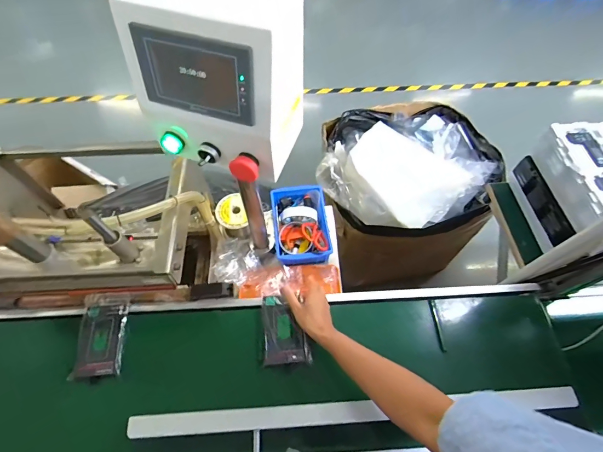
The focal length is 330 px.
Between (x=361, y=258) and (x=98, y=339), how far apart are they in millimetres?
904

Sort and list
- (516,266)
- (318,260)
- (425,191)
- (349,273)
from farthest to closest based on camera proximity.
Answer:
(349,273)
(425,191)
(516,266)
(318,260)

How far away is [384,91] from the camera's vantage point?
2.078 m

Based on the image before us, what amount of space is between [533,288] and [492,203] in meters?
0.281

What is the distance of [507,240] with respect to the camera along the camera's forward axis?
2.865 feet

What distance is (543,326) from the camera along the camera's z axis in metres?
0.667

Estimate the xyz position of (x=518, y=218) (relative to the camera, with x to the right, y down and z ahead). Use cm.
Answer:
(58.5, -2.1, 90.0)

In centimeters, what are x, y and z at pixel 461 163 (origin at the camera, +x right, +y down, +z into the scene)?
(56.9, -22.0, 118.5)

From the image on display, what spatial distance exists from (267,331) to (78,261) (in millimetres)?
349

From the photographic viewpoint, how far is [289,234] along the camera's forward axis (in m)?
0.828

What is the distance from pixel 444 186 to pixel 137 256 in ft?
3.203

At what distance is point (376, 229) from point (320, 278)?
0.307 metres

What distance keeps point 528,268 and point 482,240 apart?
592 millimetres

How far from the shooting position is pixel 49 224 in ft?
1.617

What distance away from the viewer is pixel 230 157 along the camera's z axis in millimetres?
450

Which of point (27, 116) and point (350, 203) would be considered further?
point (27, 116)

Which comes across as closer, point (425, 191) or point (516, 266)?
point (516, 266)

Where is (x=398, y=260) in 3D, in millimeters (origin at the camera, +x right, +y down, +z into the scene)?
(381, 134, 1312)

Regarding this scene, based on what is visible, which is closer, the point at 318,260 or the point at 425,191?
the point at 318,260

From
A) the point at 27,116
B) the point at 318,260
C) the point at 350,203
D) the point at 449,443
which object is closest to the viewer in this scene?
the point at 449,443

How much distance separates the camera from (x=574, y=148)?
723 millimetres

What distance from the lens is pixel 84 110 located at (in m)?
2.116

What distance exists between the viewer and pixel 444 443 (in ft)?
1.284
